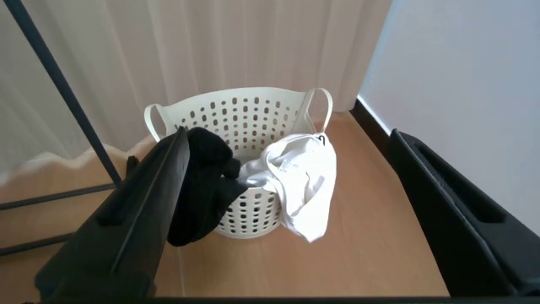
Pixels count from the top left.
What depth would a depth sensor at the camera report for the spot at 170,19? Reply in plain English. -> Roughly 0.786 m from the viewpoint.
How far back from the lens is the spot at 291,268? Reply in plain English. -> Roughly 0.798 m from the viewpoint.
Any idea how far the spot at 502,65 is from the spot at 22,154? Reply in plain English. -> Best guess: 1.472 m.
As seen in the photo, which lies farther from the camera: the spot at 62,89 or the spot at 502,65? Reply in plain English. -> The spot at 502,65, by depth.
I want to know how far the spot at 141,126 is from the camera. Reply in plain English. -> Approximately 1.044 m.
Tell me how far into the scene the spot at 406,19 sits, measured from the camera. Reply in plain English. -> Approximately 0.900 m.
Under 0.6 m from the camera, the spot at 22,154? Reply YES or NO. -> NO
